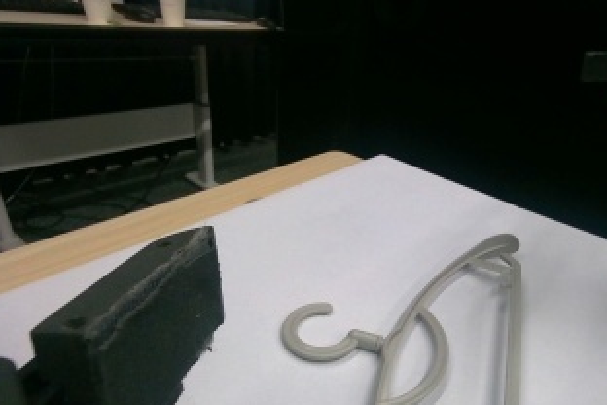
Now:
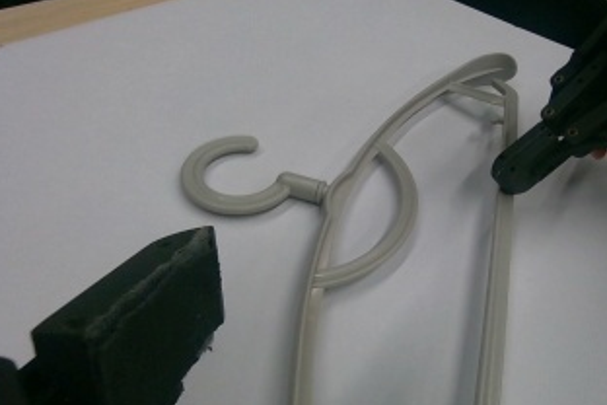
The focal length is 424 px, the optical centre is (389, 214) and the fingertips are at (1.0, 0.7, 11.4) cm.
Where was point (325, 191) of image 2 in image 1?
[382, 343]
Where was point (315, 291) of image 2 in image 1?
out of view
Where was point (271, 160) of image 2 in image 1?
[342, 320]
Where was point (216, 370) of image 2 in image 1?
out of view
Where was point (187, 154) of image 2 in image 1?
[285, 317]
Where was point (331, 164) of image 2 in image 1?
[384, 323]
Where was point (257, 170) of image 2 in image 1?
[333, 327]
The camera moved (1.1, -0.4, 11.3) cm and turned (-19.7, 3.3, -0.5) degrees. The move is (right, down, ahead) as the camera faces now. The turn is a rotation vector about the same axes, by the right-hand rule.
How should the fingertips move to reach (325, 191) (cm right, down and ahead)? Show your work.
Same point in image 1: (382, 343)
Lens distortion: small
Corrected for the turn = (382, 343) rotated by (19.7, -3.3, 0.5) degrees = (358, 193)
Disparity in x = 358 - 325 = 33 px
Pixels from centre = 358 - 389 = -31 px
Depth = (focal length * move right - pixels from centre * move ahead) / disparity = (424 * 1.1 - (-31) * 11.3) / 33 = (466.4 - (-350.3)) / 33 = 816.7 / 33 = 24.7 cm
Right of the camera = (x - centre x) * depth / focal length = (325 - 389) * 24.7 / 424 = -3.7 cm
Down from the camera = (y - centre y) * depth / focal length = (191 - 214) * 24.7 / 424 = -1.3 cm
Offset = (right, down, depth) - fingertips = (-3.7, -1.3, 24.7) - (1.0, 0.7, 11.4) = (-4.7, -2.0, 13.3) cm
Between the fingers? no
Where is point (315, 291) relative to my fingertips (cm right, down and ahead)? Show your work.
Same point in image 1: out of view, so can't triangulate
Depth: about 20.6 cm
Right of the camera = (x - centre x) * depth / focal length = (315 - 389) * 20.6 / 424 = -3.6 cm
Down from the camera = (y - centre y) * depth / focal length = (291 - 214) * 20.6 / 424 = 3.7 cm
Offset = (right, down, depth) - fingertips = (-3.6, 3.7, 20.6) - (1.0, 0.7, 11.4) = (-4.6, 3.0, 9.2) cm
Between the fingers? no
